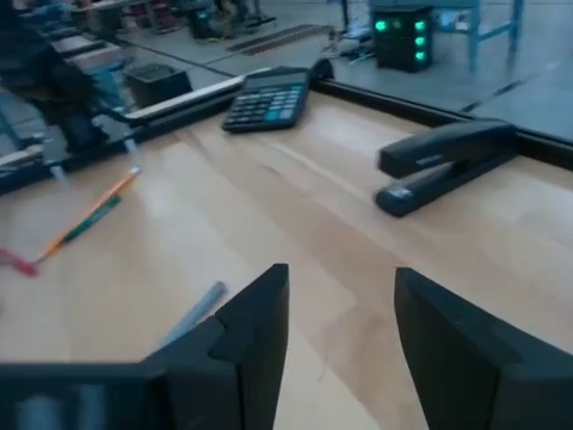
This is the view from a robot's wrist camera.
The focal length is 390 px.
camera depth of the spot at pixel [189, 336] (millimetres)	66
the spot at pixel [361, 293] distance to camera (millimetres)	273
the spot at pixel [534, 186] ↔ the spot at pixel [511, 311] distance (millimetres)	151
